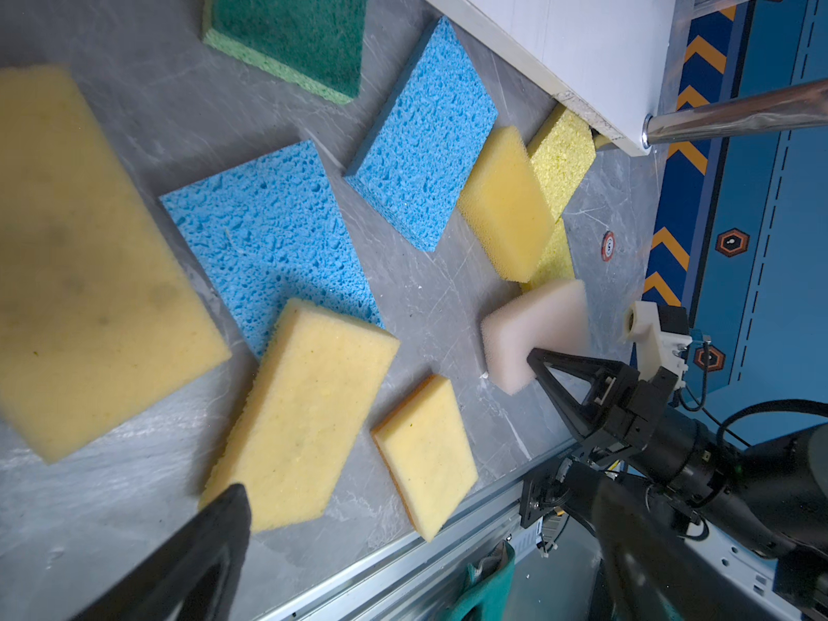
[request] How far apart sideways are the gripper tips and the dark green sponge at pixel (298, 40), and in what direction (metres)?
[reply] 0.056m left, more or less.
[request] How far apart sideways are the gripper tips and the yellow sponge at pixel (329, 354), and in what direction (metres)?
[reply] 0.046m left, more or less.
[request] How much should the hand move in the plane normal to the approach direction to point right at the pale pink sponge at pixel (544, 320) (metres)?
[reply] Shift 0.121m right and 0.075m down.
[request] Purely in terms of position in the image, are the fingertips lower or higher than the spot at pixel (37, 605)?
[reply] The fingertips are higher in the image.
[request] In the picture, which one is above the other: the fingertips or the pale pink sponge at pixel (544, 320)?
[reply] The pale pink sponge at pixel (544, 320) appears above the fingertips in the picture.
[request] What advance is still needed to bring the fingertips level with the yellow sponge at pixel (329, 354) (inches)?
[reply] It's 3.5in.
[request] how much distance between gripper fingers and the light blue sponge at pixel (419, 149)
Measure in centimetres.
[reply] I'd put it at 19.6cm.
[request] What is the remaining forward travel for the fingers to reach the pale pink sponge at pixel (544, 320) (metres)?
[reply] 0.231m along the approach axis.
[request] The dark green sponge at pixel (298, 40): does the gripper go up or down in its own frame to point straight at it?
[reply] Move the gripper up.
